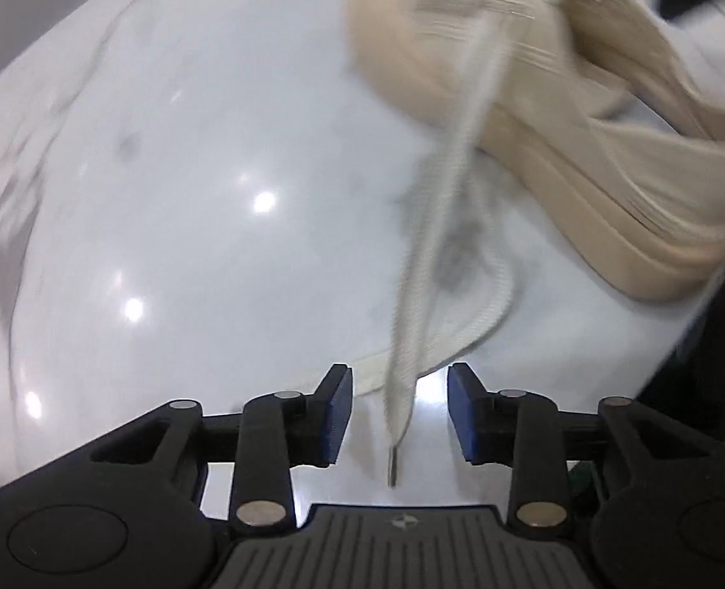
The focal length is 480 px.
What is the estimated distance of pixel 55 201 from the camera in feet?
0.826

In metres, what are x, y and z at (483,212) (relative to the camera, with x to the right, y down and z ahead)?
(0.057, -0.039, 0.219)

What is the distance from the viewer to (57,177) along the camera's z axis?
25.8 centimetres

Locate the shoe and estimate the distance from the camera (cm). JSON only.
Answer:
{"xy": [572, 111], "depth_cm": 16.0}

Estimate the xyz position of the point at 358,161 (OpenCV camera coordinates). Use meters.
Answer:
(-0.003, -0.067, 0.237)

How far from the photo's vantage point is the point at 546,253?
0.209 meters

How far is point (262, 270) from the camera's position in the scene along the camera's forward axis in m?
0.221

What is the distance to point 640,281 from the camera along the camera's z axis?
0.180 meters

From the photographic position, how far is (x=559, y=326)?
0.648 feet

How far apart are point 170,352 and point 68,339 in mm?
67

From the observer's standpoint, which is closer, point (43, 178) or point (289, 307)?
point (289, 307)

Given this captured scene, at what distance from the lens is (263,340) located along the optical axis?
0.210 meters

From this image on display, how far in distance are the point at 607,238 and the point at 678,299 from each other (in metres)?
0.054

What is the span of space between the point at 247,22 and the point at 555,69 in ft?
0.744

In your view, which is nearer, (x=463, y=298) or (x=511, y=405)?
(x=511, y=405)

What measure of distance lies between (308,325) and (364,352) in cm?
2.8

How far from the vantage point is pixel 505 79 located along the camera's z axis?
177mm

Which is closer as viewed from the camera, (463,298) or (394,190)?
(463,298)
